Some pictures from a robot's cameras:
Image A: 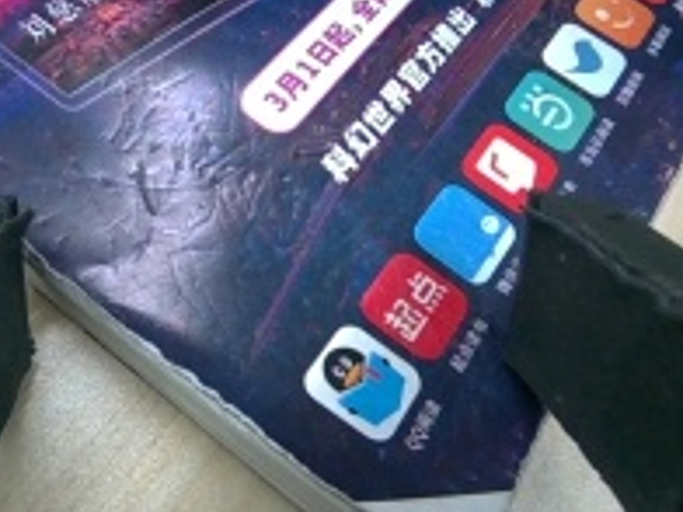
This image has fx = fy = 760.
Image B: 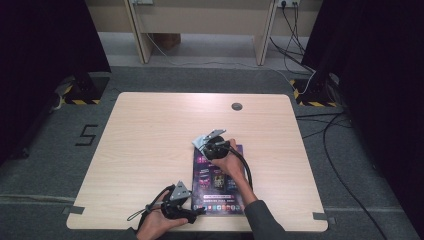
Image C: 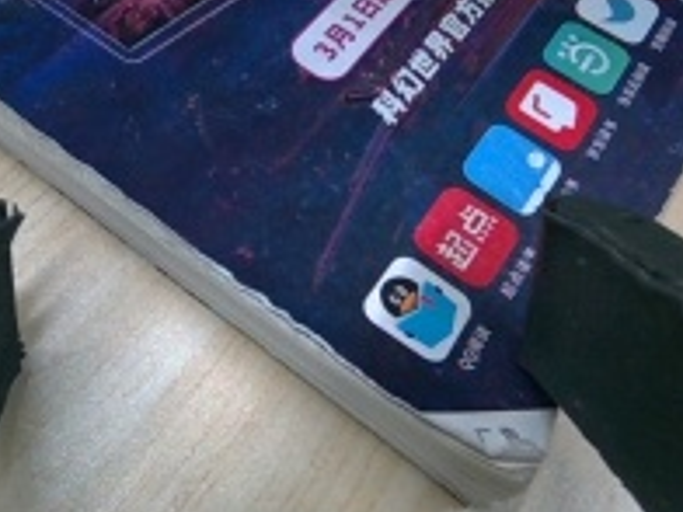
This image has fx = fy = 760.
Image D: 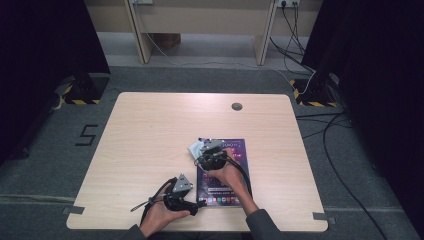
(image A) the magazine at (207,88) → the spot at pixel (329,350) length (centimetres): 3.9
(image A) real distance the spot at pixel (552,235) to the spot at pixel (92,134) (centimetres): 5.6
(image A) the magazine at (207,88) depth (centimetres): 10.0
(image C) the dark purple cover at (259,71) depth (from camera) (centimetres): 11.9
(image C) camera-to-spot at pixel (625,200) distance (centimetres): 12.3
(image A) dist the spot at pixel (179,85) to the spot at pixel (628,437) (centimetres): 6.6
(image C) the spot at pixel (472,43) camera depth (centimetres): 13.1
